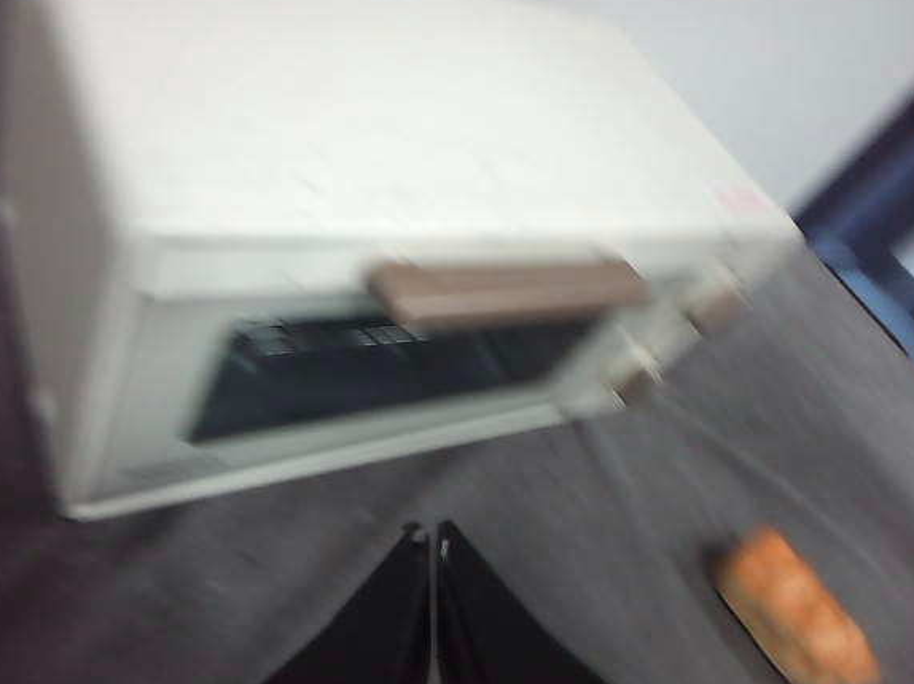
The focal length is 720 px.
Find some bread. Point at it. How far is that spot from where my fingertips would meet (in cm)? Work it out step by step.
Where the fingertips would meet: pixel (439, 545), depth ≈ 12.3 cm
Bread: pixel (796, 610), depth ≈ 45.6 cm
Ahead = object depth - fingertip depth = 45.6 - 12.3 = 33.3 cm
Right of the fingertips ≈ 22.7 cm
Down from the fingertips ≈ 12.0 cm
Straight-line distance = √(ahead² + right² + down²) = √(33.3² + 22.7² + 12.0²) = 42.0 cm
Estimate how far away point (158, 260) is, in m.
0.207
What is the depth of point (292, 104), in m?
0.263
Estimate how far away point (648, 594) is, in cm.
46.7
